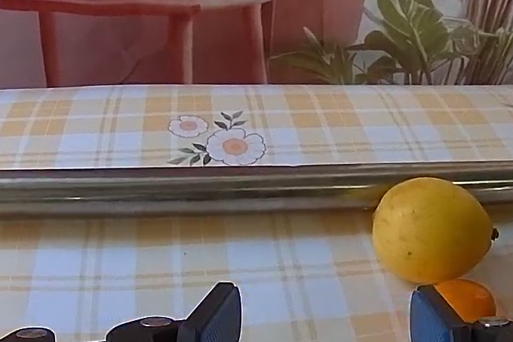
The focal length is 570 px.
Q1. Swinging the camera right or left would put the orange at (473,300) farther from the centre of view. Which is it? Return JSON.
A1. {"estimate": "left"}

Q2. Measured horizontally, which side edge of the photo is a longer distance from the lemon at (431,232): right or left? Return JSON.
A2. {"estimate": "left"}

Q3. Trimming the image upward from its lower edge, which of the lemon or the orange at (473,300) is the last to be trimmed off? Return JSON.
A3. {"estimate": "the lemon"}

